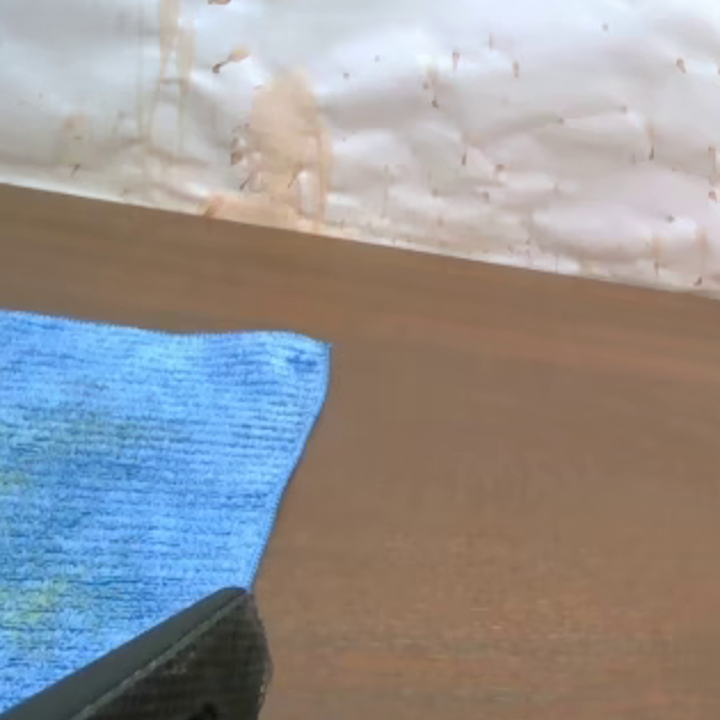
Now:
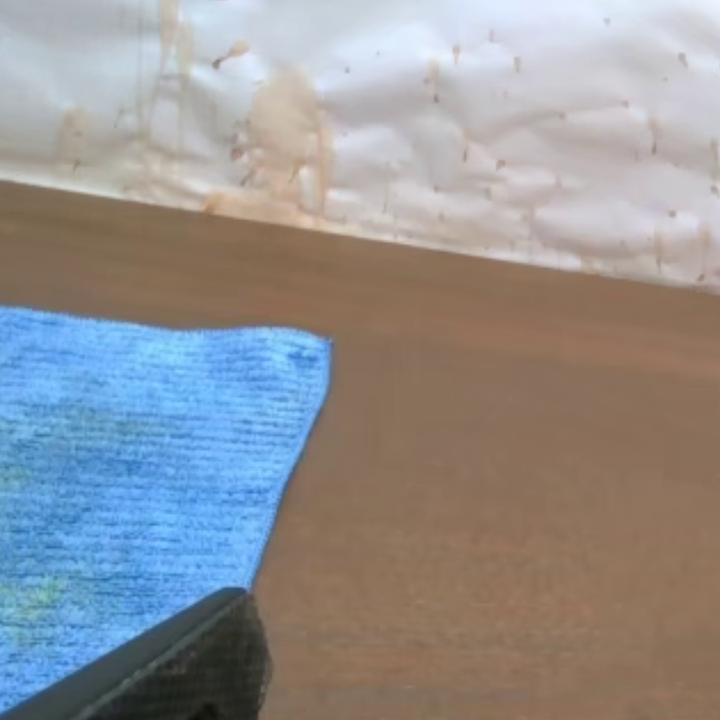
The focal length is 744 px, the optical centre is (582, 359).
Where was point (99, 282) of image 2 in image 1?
[98, 285]
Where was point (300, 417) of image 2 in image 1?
[299, 421]
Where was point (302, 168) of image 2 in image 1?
[301, 171]
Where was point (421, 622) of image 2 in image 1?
[419, 627]
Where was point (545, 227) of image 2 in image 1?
[543, 231]
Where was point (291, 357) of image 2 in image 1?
[290, 361]
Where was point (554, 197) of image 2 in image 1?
[552, 202]
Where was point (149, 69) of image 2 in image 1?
[149, 74]
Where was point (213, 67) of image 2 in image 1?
[213, 72]
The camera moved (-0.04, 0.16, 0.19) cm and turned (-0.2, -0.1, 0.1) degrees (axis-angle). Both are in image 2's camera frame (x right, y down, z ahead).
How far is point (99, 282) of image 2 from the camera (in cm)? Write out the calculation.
Match in image 1: (98, 285)
Lens distortion: small
With the camera's turn undone = (98, 285) rotated by (0.2, 0.1, -0.1) degrees = (100, 283)
Shift in x = 100 - 99 = 1 px, too small to triangulate
Depth by eye ~ 45.0 cm
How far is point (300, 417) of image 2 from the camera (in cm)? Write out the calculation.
Match in image 1: (299, 421)
Lens distortion: small
With the camera's turn undone = (299, 421) rotated by (0.2, 0.1, -0.1) degrees = (301, 419)
Shift in y = 419 - 417 = 2 px, too small to triangulate
Depth by eye ~ 38.2 cm
